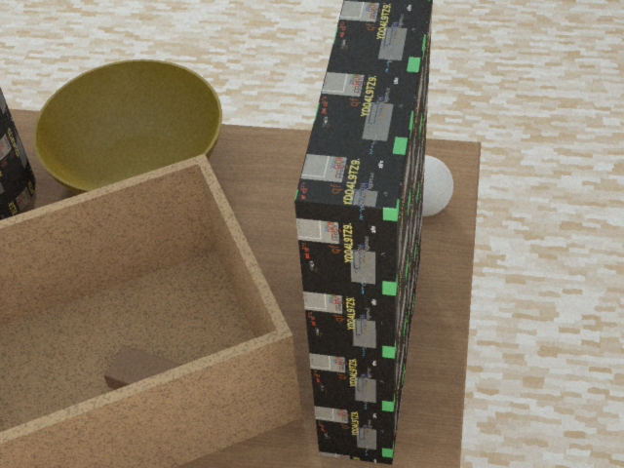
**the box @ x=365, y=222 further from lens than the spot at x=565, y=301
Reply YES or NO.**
NO

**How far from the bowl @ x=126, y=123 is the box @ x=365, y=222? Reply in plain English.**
I'd say 0.530m.

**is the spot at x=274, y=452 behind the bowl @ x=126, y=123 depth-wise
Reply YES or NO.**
NO

